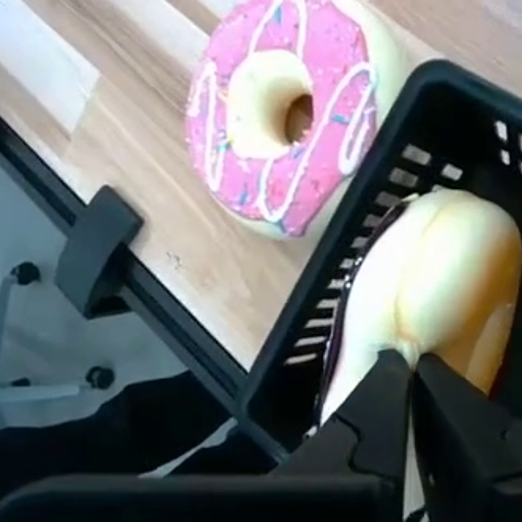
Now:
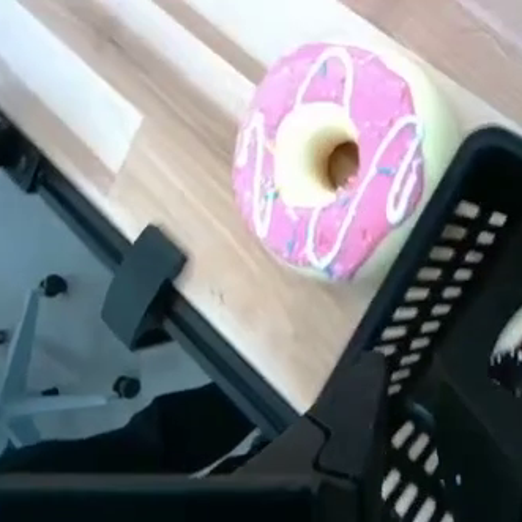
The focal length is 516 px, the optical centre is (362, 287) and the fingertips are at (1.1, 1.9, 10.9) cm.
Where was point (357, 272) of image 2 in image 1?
[309, 225]
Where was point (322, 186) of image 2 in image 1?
[277, 140]
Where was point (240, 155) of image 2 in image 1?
[192, 105]
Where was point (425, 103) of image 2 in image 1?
[378, 48]
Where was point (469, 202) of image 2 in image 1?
[418, 148]
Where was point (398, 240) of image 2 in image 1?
[345, 187]
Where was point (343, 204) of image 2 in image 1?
[295, 155]
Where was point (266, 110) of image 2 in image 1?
[219, 58]
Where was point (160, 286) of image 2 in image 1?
[114, 248]
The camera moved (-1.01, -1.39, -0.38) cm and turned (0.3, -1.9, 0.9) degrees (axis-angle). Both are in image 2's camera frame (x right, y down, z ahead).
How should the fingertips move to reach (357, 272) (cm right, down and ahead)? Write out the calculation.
Same point in image 1: (309, 225)
Lens distortion: small
Without the rotation = (309, 225) rotated by (-0.3, 1.9, -0.9) degrees = (325, 229)
Parallax in y = 229 − 272 = -43 px
Pixels from centre = 229 − 287 = -58 px
Depth = (focal length × move down − pixels from centre × move ahead) / parallax = (516 × (-1.39) − (-58) × (-0.38)) / (-43) = (-717.24 − 22.04) / (-43) = -739.28 / (-43) = 17.2 cm
Right of the camera = (x − centre x) × depth / focal length = (357 − 362) × 17.2 / 516 = -0.2 cm
Down from the camera = (y − centre y) × depth / focal length = (272 − 287) × 17.2 / 516 = -0.5 cm
From the fingertips = (right, down, depth) − fingertips = (-0.2, -0.5, 17.2) − (1.1, 1.9, 10.9) = (-1.3, -2.4, 6.3) cm
Would the fingertips close on that exact spot? no
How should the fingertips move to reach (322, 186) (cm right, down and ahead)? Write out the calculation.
Same point in image 1: (277, 140)
Lens distortion: small
Without the rotation = (277, 140) rotated by (-0.3, 1.9, -0.9) degrees = (292, 145)
Parallax in y = 145 − 186 = -41 px
Pixels from centre = 145 − 287 = -142 px
Depth = (focal length × move down − pixels from centre × move ahead) / parallax = (516 × (-1.39) − (-142) × (-0.38)) / (-41) = (-717.24 − 53.96) / (-41) = -771.2 / (-41) = 18.8 cm
Right of the camera = (x − centre x) × depth / focal length = (322 − 362) × 18.8 / 516 = -1.5 cm
Down from the camera = (y − centre y) × depth / focal length = (186 − 287) × 18.8 / 516 = -3.7 cm
From the fingertips = (right, down, depth) − fingertips = (-1.5, -3.7, 18.8) − (1.1, 1.9, 10.9) = (-2.6, -5.6, 7.9) cm
Would the fingertips close on that exact spot? no
